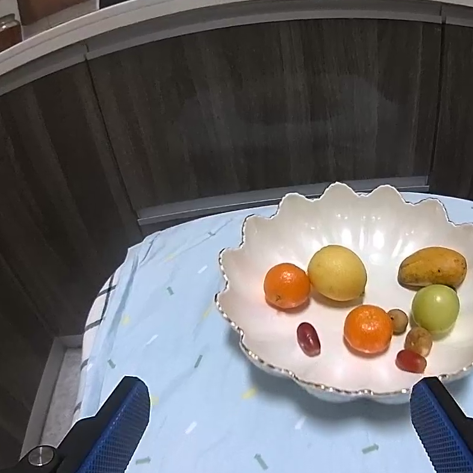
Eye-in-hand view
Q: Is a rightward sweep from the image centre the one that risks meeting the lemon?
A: yes
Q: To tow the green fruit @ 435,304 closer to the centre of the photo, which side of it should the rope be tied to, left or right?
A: left
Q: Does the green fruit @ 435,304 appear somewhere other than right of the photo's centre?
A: no
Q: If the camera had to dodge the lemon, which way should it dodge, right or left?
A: left
